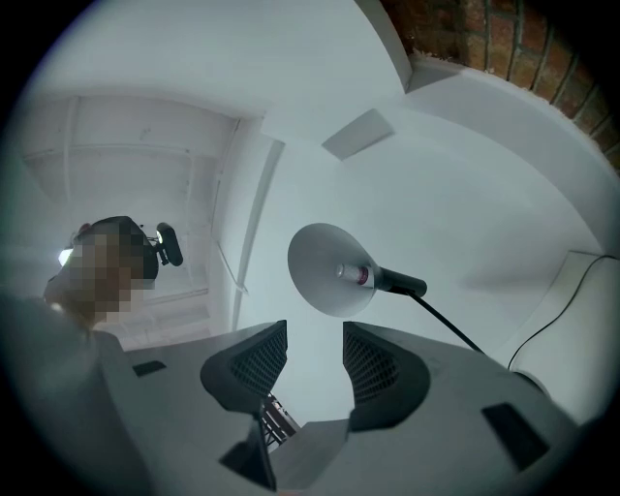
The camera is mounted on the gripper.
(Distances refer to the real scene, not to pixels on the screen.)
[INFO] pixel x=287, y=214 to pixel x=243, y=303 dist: 1041mm
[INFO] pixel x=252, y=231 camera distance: 983mm
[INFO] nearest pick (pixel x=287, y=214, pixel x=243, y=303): pixel x=287, y=214
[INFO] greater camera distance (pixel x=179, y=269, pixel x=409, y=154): pixel x=179, y=269
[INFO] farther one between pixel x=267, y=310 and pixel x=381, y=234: pixel x=267, y=310
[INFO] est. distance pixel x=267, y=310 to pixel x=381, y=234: 901mm
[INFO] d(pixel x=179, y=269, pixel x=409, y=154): 2923mm
